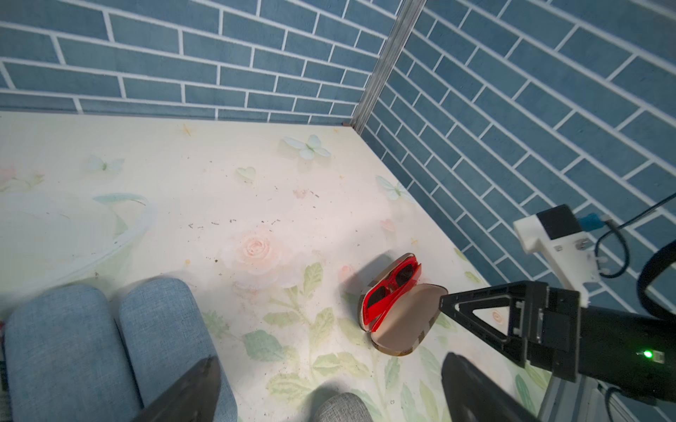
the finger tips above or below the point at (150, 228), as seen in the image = below
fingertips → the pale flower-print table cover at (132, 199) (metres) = 0.352
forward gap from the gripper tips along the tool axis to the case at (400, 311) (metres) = 0.202
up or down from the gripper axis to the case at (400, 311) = down
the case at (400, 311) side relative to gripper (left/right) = right
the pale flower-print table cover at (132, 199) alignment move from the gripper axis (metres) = 0.263 to the left, 0.026 down
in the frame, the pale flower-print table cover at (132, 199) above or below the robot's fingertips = above
